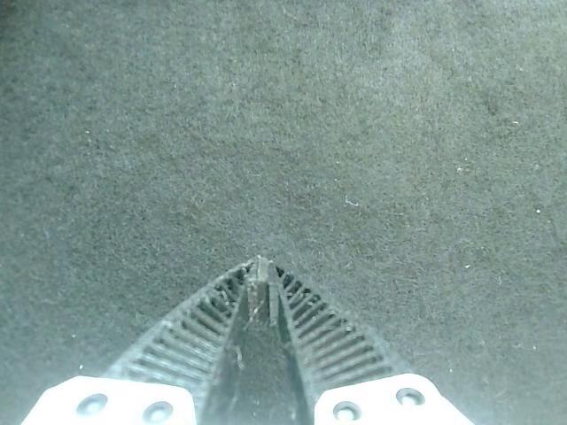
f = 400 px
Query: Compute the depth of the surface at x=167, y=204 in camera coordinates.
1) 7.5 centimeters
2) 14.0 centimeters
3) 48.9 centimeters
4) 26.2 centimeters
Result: 2)
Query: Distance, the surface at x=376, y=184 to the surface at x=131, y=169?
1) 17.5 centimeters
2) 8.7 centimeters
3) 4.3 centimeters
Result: 2)
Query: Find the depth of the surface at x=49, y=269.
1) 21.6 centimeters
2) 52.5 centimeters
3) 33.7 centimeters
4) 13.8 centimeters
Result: 4)
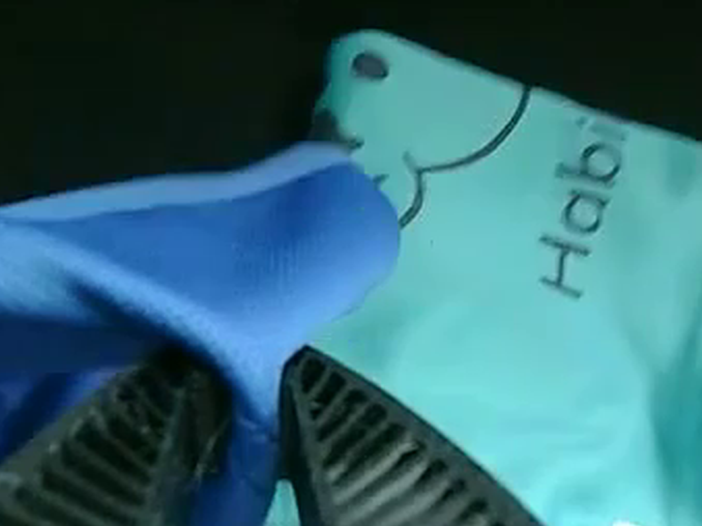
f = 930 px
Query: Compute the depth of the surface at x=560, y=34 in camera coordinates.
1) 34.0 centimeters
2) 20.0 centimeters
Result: 1)
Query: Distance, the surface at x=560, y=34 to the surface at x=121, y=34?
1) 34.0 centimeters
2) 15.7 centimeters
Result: 2)
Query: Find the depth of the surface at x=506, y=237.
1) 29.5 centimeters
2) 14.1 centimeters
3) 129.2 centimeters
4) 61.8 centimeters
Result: 1)
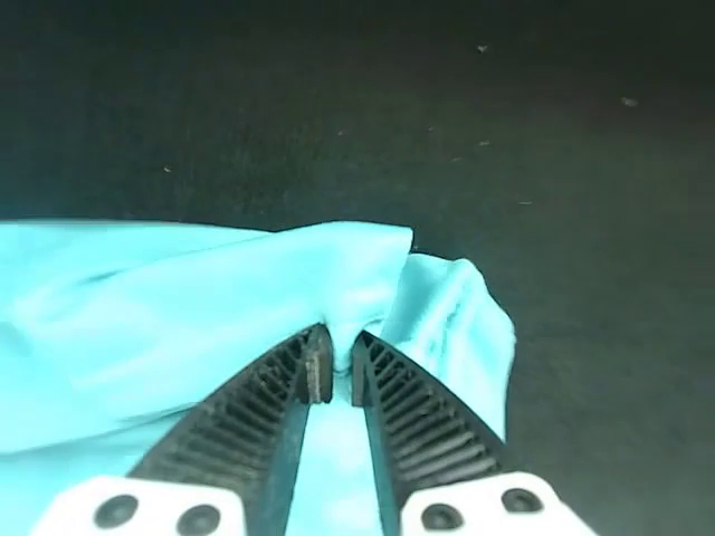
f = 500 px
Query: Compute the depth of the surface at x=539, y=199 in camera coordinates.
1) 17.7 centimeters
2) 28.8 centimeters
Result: 1)
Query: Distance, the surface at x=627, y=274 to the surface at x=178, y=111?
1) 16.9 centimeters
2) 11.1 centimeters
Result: 1)
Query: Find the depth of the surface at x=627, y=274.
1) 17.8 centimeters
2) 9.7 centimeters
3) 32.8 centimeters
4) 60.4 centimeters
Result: 1)
